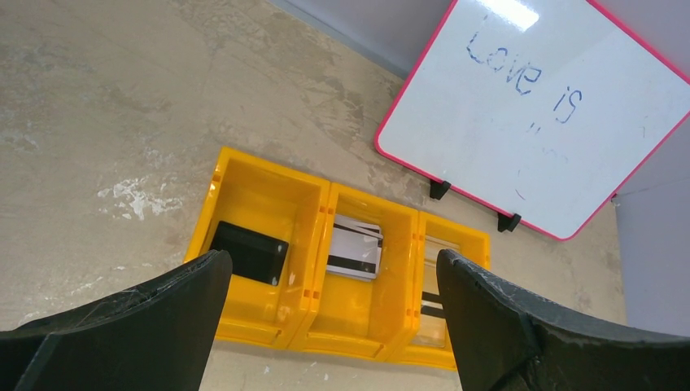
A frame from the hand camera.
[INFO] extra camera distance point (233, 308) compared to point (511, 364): 29.7 centimeters
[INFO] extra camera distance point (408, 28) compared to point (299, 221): 13.3 centimeters
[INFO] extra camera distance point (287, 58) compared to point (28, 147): 16.8 centimeters
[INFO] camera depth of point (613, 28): 45.4 centimeters
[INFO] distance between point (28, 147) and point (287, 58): 31.8 centimeters
